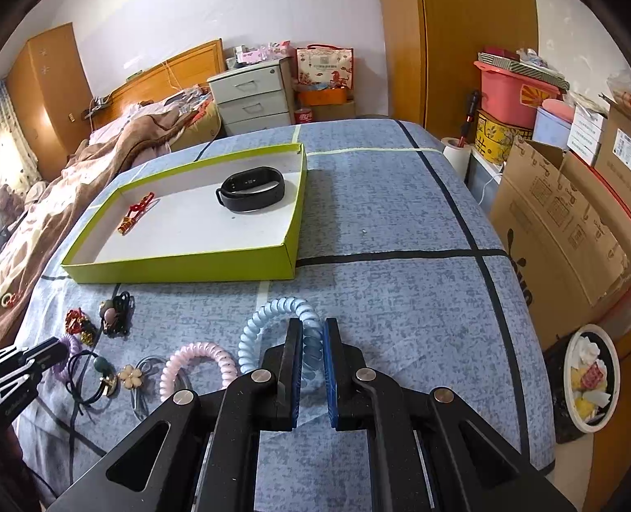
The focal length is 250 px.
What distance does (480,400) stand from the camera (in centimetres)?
9.6

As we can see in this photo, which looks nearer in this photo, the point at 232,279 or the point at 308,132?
the point at 232,279

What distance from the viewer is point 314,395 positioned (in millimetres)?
115

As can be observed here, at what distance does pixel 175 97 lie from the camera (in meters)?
1.202

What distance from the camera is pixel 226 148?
338mm

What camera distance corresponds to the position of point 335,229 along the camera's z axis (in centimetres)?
19.3

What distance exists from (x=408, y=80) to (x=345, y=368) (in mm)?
1209

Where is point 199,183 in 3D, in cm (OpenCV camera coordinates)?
(-13.7, -8.7, 27.0)

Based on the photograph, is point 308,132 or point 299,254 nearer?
point 299,254

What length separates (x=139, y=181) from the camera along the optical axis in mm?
268

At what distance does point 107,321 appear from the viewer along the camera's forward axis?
0.148m

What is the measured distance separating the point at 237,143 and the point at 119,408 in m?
0.360

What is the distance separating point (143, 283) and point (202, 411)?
0.553 feet

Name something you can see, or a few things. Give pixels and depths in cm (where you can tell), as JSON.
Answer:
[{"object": "black wristband", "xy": [250, 188]}, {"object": "light blue coil hair tie", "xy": [262, 320]}, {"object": "pink coil", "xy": [197, 352], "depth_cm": 13.4}]

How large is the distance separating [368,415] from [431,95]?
1051mm

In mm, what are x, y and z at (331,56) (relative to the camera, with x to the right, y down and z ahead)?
(100, -1185, 1147)

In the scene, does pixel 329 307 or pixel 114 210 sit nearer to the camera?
pixel 329 307

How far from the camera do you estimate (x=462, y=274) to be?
150mm
